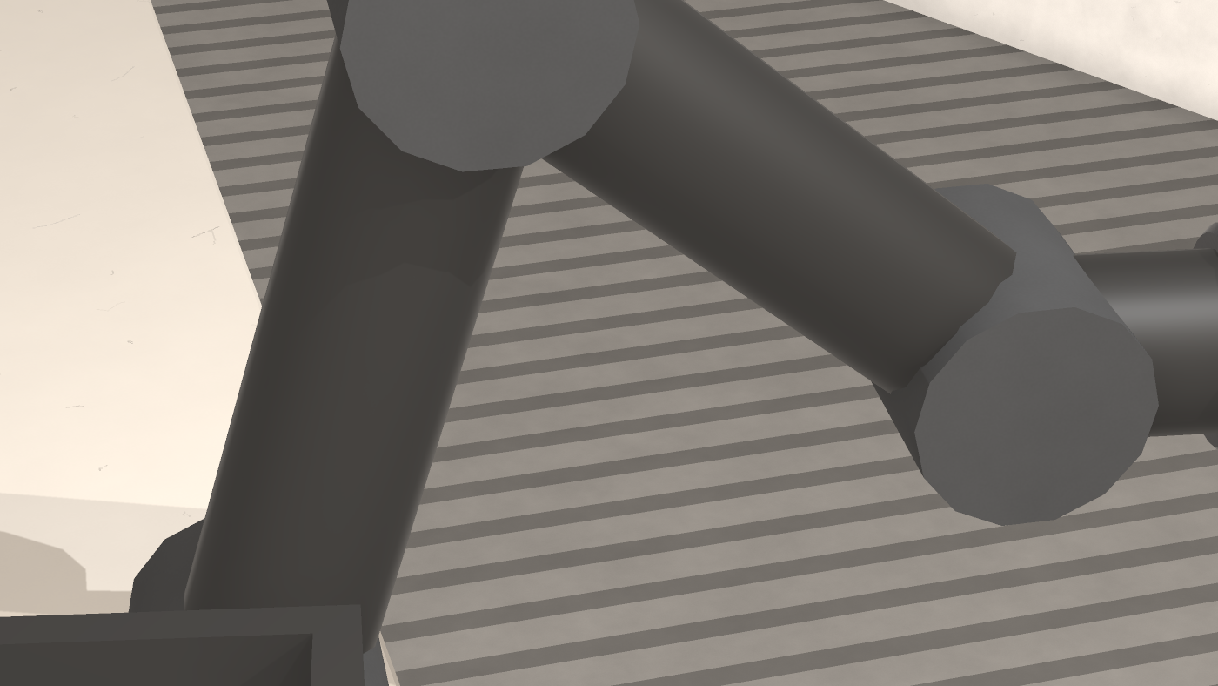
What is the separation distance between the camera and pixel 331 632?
727 mm

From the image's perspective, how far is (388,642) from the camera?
2031 millimetres

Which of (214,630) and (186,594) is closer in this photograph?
(214,630)

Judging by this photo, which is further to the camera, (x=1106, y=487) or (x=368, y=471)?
(x=1106, y=487)

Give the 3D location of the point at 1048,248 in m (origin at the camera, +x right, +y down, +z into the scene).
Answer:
(0.137, -0.029, 0.850)

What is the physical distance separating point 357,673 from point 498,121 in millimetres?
148

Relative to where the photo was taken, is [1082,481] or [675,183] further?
[1082,481]

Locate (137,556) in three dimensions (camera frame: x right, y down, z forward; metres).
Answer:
(-0.182, 0.083, 1.058)

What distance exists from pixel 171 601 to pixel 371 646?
6.2 cm

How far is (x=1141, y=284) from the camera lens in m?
0.843

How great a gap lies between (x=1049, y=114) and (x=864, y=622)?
3.086 ft

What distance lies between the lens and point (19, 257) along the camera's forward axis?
1270 millimetres

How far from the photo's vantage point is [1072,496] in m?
0.845

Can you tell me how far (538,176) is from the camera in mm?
2707

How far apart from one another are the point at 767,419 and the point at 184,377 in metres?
1.178

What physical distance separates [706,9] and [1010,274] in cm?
227.7

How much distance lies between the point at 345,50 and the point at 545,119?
56mm

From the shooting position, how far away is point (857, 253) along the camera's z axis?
78.8 centimetres

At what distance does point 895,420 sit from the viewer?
2.797 ft

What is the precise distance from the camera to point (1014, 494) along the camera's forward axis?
0.840 meters

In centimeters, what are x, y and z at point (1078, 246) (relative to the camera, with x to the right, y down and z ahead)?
(44.3, -9.1, 258.4)
